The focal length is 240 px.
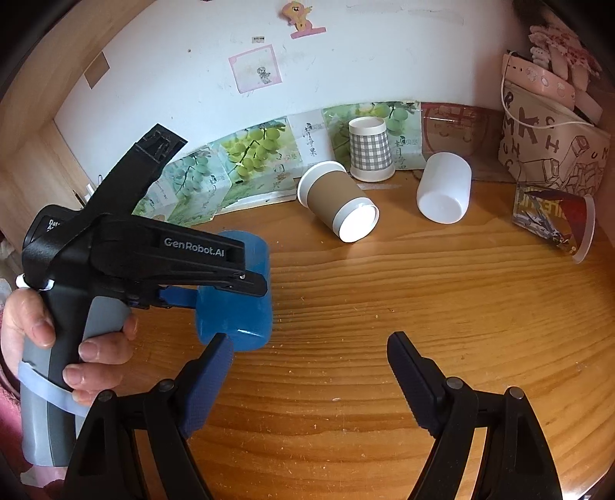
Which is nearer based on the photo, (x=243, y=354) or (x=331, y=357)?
(x=331, y=357)

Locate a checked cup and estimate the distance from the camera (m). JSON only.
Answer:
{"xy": [369, 150], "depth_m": 0.289}

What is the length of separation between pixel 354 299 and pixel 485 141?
378 millimetres

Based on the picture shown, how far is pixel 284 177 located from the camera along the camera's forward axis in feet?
1.298

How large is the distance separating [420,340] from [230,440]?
19.3 centimetres

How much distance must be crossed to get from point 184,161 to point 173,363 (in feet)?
1.245

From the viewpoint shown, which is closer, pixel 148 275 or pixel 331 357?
pixel 148 275

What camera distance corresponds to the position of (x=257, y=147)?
1.226 feet

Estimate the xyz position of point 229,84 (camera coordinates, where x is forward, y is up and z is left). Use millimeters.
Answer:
(273, 298, 131)

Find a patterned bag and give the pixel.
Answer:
(550,142)

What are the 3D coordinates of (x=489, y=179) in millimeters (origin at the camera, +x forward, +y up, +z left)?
(275, 145, -281)

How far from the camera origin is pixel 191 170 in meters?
0.411

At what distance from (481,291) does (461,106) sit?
301mm

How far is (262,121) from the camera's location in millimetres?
331

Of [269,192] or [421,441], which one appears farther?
[269,192]

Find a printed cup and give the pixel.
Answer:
(554, 215)

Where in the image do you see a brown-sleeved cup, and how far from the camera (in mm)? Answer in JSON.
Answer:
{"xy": [338, 204], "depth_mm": 235}

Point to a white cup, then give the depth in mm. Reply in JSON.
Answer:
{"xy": [444, 189], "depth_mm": 214}

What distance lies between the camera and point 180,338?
0.815 feet

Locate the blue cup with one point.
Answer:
[238, 296]

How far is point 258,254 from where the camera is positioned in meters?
0.218

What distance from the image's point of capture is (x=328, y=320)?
0.718 ft

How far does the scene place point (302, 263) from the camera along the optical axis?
10.58 inches
